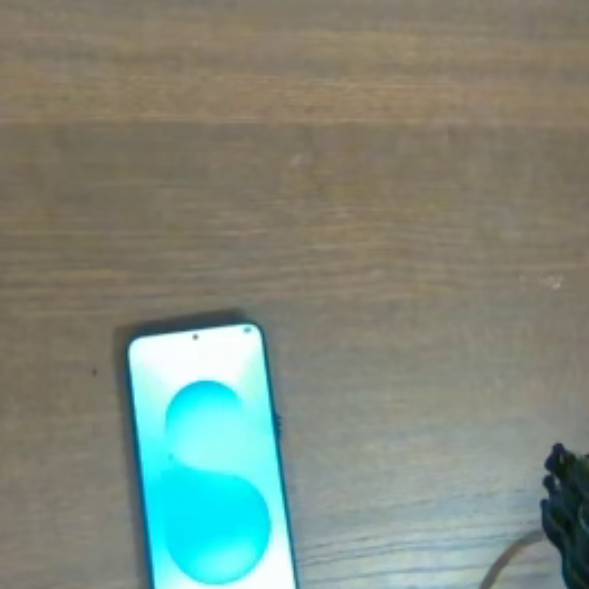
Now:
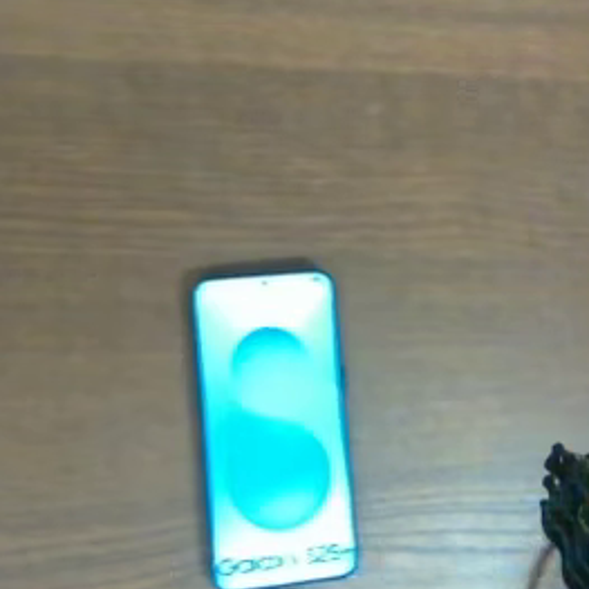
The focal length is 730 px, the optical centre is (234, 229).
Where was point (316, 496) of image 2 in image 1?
[257, 546]
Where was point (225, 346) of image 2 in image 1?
[159, 401]
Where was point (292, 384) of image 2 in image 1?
[227, 435]
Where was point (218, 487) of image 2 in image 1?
[158, 544]
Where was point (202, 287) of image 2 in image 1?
[135, 344]
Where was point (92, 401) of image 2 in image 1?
[28, 466]
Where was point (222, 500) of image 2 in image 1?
[163, 558]
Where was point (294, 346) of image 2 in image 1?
[229, 397]
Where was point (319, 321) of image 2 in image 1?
[252, 371]
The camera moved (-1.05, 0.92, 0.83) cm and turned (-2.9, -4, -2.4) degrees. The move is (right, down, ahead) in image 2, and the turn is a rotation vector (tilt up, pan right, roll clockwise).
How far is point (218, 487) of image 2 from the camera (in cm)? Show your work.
In image 1: (158, 544)
Lens distortion: small
With the camera's turn undone = (158, 544) rotated by (2.9, 4, 2.4) degrees = (198, 497)
Parallax in x = 198 - 218 = -20 px
Pixels from centre = 198 - 234 = -36 px
Depth = (focal length * move right - pixels from centre * move ahead) / parallax = (730 * (-1.05) - (-36) * 0.83) / (-20) = (-766.5 - (-29.88)) / (-20) = -736.62 / (-20) = 36.8 cm
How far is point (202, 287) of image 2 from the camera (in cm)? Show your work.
In image 1: (135, 344)
Lens distortion: small
With the camera's turn undone = (135, 344) rotated by (2.9, 4, 2.4) degrees = (183, 303)
Parallax in x = 183 - 202 = -19 px
Pixels from centre = 183 - 234 = -51 px
Depth = (focal length * move right - pixels from centre * move ahead) / parallax = (730 * (-1.05) - (-51) * 0.83) / (-19) = (-766.5 - (-42.33)) / (-19) = -724.17 / (-19) = 38.1 cm
